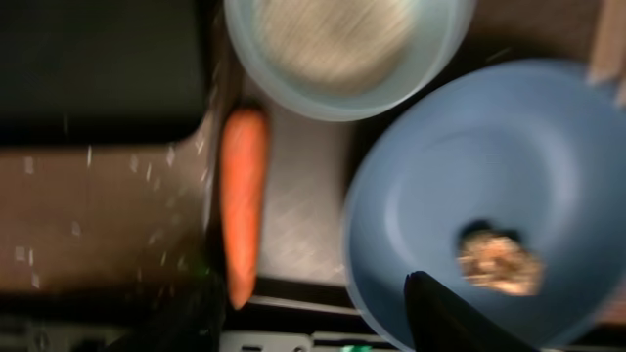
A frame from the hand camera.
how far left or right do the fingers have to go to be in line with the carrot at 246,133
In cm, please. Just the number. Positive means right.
-4.3
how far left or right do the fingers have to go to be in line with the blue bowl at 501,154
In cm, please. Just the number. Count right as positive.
13.8
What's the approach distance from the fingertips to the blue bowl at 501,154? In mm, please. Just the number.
146
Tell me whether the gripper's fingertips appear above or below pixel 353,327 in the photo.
above
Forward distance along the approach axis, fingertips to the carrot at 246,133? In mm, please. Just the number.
121
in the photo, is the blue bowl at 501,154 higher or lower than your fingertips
higher
